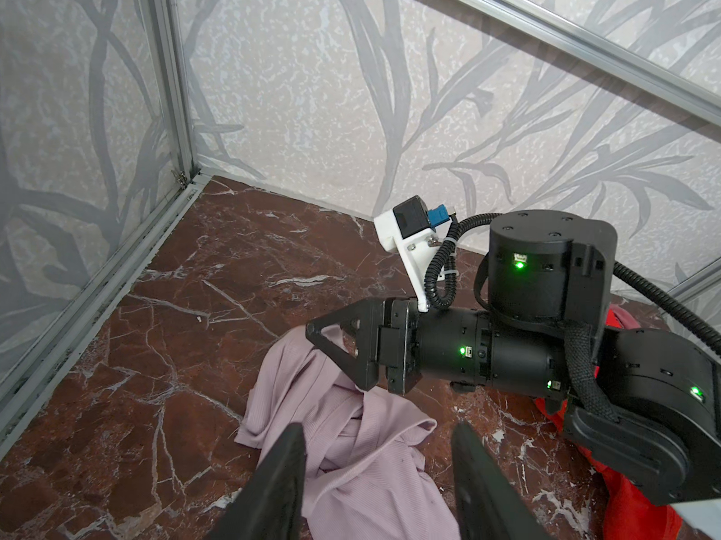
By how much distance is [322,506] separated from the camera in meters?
0.33

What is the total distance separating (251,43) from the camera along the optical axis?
1.596 feet

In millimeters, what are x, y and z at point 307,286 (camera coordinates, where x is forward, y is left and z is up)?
(509, 85, -26)

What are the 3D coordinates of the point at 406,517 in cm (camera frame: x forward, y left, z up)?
(30.6, -4.8, -23.5)

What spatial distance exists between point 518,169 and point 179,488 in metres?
0.68

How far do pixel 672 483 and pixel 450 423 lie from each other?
0.31 m

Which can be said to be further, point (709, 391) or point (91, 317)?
point (91, 317)

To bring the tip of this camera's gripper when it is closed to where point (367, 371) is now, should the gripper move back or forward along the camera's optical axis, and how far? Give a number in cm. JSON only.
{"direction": "forward", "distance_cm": 13.5}

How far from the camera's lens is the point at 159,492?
1.041 feet

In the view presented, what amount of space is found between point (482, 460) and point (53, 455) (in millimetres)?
425

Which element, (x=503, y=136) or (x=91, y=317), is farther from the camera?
(x=503, y=136)

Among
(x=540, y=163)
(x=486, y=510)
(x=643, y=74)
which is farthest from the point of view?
(x=540, y=163)

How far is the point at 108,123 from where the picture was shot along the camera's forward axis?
1.460 feet

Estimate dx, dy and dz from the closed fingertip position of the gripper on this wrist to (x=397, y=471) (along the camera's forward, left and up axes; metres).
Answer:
(0.240, -0.035, -0.158)

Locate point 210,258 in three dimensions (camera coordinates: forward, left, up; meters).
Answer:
(0.496, 0.233, 0.016)

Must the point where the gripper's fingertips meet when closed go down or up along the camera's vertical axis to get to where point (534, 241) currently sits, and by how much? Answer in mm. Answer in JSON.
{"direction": "up", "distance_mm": 65}

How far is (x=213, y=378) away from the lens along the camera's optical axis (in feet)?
1.29

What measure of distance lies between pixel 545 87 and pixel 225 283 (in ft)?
1.93

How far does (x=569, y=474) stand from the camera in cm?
42.0

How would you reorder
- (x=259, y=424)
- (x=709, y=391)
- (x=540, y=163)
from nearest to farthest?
(x=709, y=391) < (x=259, y=424) < (x=540, y=163)

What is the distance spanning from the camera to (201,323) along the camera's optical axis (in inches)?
16.92

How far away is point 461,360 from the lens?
22.0cm

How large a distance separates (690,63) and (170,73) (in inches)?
31.91

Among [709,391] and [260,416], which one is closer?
[709,391]

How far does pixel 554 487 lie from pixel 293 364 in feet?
1.30

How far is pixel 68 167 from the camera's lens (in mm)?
403

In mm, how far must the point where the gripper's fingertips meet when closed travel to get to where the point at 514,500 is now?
42
